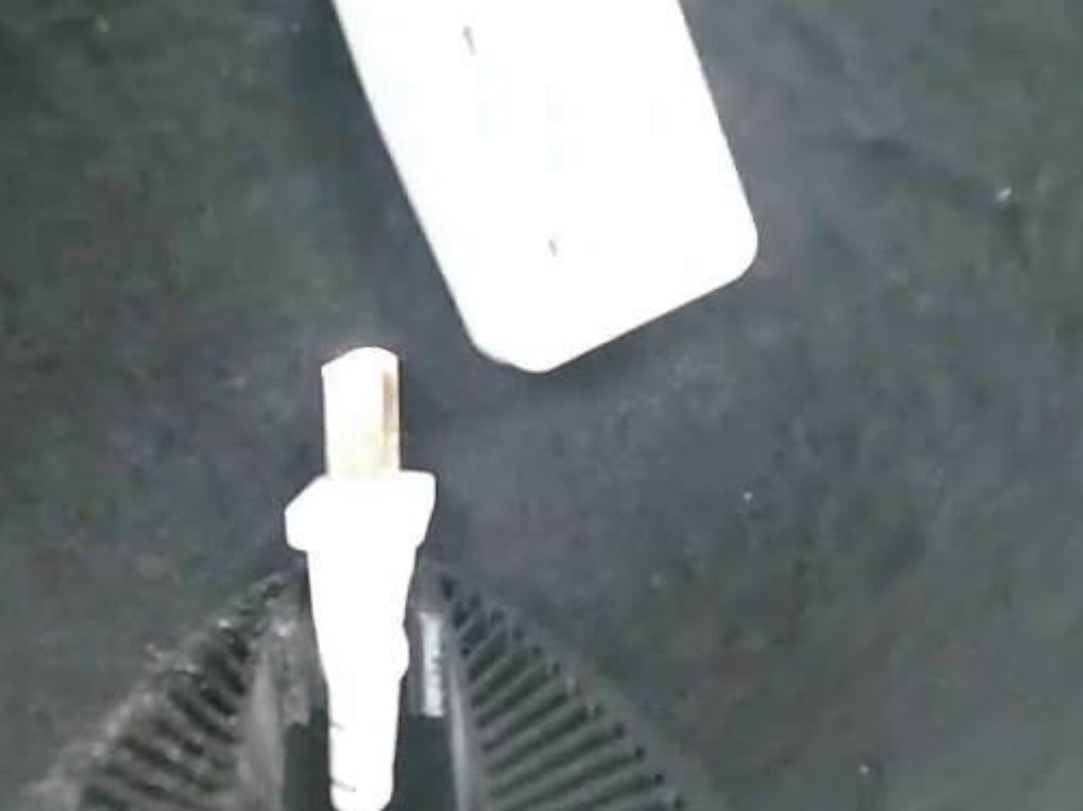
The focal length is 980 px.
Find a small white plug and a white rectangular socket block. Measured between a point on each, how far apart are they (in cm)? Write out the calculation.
Small white plug: pixel (359, 523), depth ≈ 10.9 cm
White rectangular socket block: pixel (540, 98), depth ≈ 9.5 cm
Difference in the image plane ≈ 4.6 cm
Depth difference = 10.9 - 9.5 = 1.4 cm
Distance = √(difference in the image plane² + depth difference²) = √(4.6² + 1.4²) = 4.8 cm
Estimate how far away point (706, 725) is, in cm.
13.8
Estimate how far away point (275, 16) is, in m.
0.11
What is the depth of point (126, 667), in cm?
12.0
